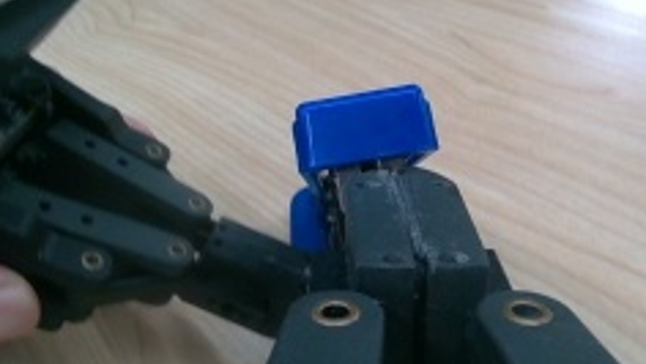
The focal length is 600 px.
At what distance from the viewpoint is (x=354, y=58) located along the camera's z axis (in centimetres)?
33.0

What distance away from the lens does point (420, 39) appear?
0.339m

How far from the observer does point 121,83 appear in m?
0.344

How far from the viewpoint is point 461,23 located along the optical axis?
0.348 meters

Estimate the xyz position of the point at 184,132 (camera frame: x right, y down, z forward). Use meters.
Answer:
(-0.068, -0.024, 0.297)

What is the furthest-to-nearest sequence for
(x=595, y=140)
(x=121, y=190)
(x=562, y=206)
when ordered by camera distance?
(x=595, y=140) > (x=562, y=206) > (x=121, y=190)

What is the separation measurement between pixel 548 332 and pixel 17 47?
0.115 metres

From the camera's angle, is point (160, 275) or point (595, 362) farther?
point (160, 275)

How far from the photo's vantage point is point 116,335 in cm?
20.8

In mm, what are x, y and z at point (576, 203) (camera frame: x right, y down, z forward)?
(98, 8, 224)

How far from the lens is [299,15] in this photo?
38.4cm

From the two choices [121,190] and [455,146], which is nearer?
[121,190]

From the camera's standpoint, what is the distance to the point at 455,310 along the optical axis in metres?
0.074

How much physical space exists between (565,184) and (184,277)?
0.507ft

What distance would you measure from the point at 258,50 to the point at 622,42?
0.201 meters

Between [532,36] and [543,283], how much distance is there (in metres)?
0.175

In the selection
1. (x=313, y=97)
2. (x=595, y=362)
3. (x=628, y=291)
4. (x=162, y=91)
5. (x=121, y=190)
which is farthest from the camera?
(x=162, y=91)

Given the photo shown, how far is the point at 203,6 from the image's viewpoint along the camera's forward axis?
0.412 metres

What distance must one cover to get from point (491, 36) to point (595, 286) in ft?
0.587

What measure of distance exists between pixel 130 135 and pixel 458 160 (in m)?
0.138

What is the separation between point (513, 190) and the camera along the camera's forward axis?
234mm

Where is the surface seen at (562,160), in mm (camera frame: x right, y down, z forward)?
(100, -9, 245)

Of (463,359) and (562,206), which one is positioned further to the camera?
(562,206)
